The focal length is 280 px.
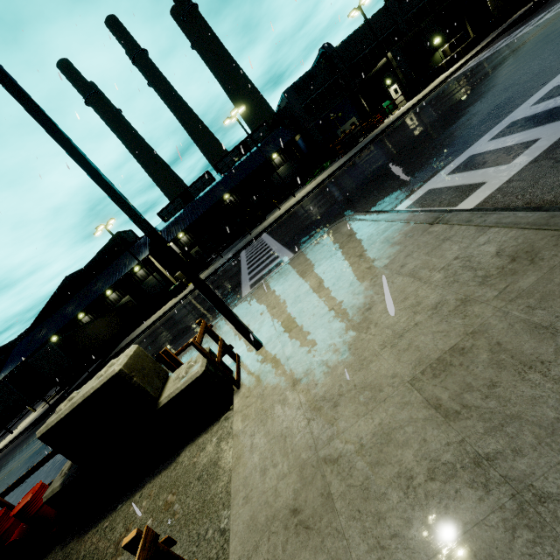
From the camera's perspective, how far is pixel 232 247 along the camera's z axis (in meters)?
35.0

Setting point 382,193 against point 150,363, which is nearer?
point 150,363

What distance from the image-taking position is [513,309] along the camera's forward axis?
2871 millimetres

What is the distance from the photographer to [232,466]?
379 centimetres

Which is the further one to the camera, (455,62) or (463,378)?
(455,62)

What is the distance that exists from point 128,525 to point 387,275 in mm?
6003

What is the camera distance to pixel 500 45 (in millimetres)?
20109

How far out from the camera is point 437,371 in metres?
2.88

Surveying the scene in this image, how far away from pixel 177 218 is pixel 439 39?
1469 inches

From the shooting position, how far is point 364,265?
19.5ft

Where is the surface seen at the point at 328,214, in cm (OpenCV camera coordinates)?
(234, -314, 1350)

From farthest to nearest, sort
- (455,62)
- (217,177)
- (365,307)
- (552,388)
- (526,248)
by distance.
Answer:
(217,177), (455,62), (365,307), (526,248), (552,388)

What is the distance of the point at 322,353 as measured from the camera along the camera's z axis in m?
4.45

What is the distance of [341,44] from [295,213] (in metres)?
26.9

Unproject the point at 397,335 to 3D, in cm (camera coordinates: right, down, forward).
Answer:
(154, 73, 367)

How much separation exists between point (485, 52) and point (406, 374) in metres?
31.3

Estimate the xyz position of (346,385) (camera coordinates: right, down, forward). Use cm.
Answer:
(84, 135, 358)

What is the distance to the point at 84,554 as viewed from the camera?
4711 mm

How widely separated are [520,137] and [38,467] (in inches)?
525

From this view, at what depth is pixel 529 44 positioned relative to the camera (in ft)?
45.0

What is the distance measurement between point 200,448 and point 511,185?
736 cm

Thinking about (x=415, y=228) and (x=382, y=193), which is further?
(x=382, y=193)

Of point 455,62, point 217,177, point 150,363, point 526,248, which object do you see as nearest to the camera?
point 526,248
